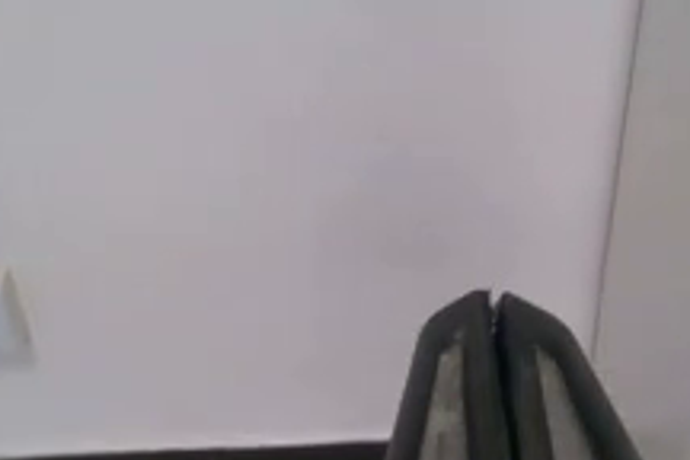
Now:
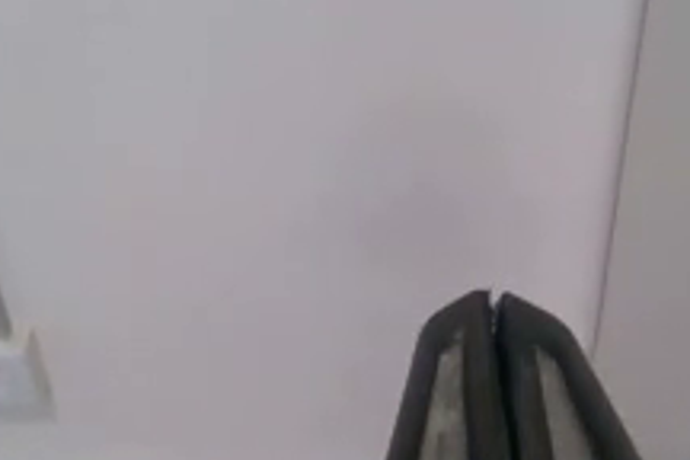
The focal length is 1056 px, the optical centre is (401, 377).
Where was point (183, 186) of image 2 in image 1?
[167, 110]
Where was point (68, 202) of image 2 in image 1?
[45, 127]
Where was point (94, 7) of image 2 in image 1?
out of view
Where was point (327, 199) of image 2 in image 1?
[319, 125]
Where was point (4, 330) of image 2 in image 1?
out of view
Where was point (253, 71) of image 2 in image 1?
out of view
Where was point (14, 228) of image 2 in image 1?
out of view
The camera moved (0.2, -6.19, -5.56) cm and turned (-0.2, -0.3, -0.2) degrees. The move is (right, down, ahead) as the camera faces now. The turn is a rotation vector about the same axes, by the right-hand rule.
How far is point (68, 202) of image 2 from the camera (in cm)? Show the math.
In image 1: (45, 127)
Lens distortion: small
Corrected for the turn = (45, 127) rotated by (0.2, 0.3, 0.2) degrees = (52, 122)
Parallax in y = 122 − 202 = -80 px
Pixels from centre = 122 − 377 = -255 px
Depth = (focal length × move down − pixels from centre × move ahead) / parallax = (1056 × (-6.19) − (-255) × (-5.56)) / (-80) = (-6536.64 − 1417.8) / (-80) = -7954.44 / (-80) = 99.4 cm
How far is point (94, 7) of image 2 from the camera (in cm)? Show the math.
In image 1: out of view, so can't triangulate
Depth by eye ≈ 86.0 cm
